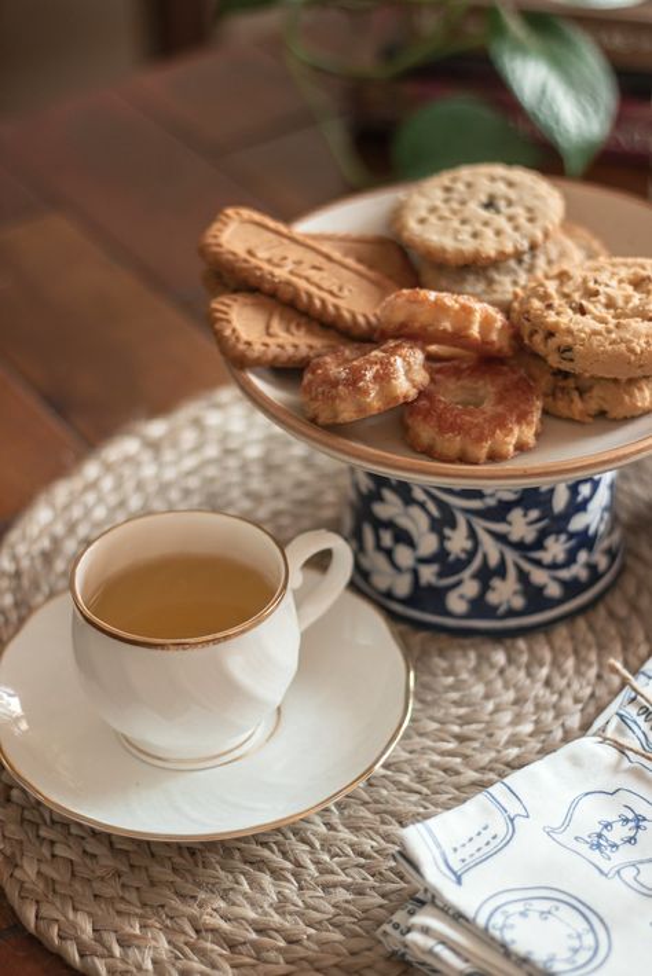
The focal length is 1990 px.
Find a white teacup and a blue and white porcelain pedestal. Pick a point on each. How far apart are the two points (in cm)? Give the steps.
White teacup: at (208, 668), depth ≈ 70.7 cm
Blue and white porcelain pedestal: at (483, 551), depth ≈ 81.0 cm
Gap in the image plane ≈ 11.2 cm
Depth gap = 81.0 − 70.7 = 10.3 cm
Total distance = √(gap in the image plane² + depth gap²) = √(11.2² + 10.3²) = 15.2 cm
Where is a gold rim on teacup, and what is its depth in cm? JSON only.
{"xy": [179, 641], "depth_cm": 70.0}
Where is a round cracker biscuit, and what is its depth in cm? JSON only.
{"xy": [479, 213], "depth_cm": 83.4}
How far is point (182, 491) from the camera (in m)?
0.91
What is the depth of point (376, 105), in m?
1.19
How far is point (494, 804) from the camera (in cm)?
70.7
